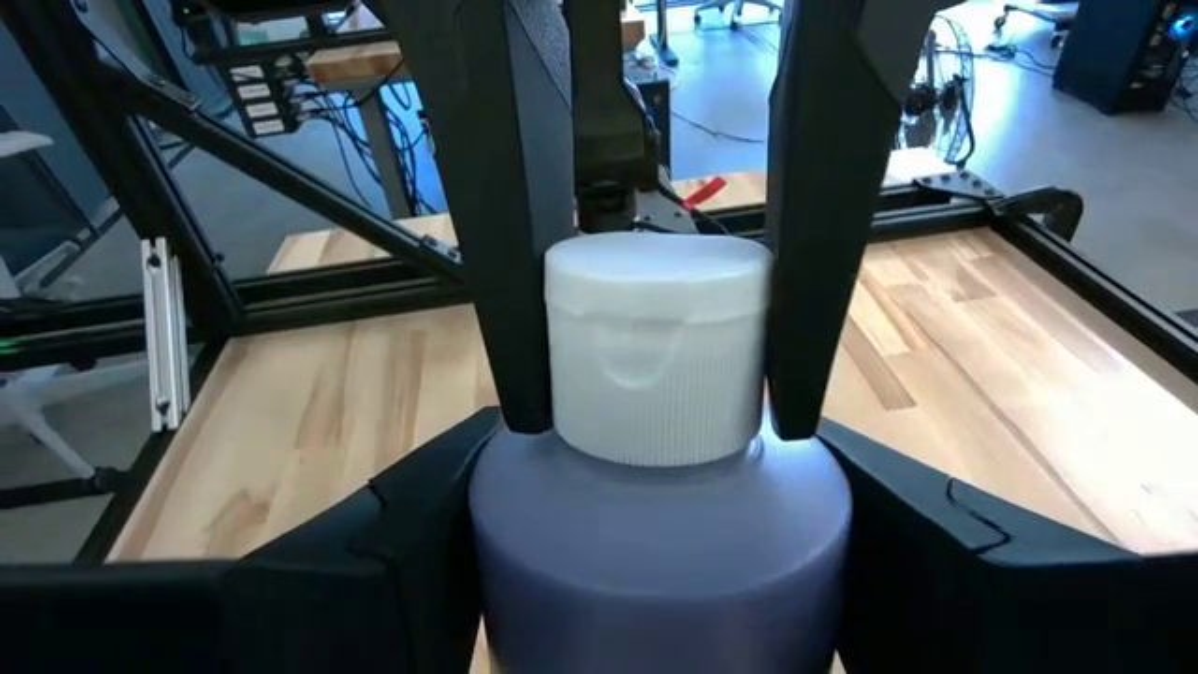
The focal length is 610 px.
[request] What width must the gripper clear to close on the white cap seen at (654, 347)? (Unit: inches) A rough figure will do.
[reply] 1
